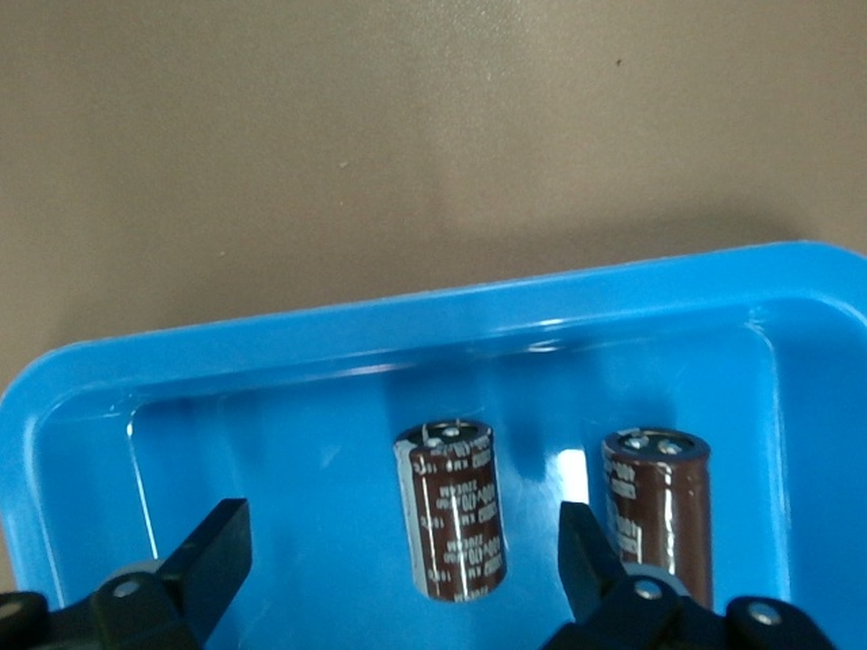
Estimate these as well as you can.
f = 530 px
pointing at the tray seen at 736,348: required horizontal and vertical move
(Unit: cm) Return JSON. Count right and up as positive.
Answer: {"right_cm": 10.4, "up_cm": 5.6}
I'd like the distance from the camera to the dark brown capacitor seen at 657,481. (Unit: cm) Return JSON.
Answer: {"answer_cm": 14.4}
Left of the end effector or right of it, where's the dark brown capacitor seen at 657,481? Return JSON.
Answer: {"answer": "right"}
Quick check: fingertips to the tray, along the approach axis, how far, in cm? Return JSON.
Answer: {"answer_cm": 0.5}
How much do I need to move up or down, in my own frame, to center the gripper on the dark brown capacitor seen at 657,481, in cm? Return JSON. Use signs: + is up.
Answer: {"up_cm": 2.2}
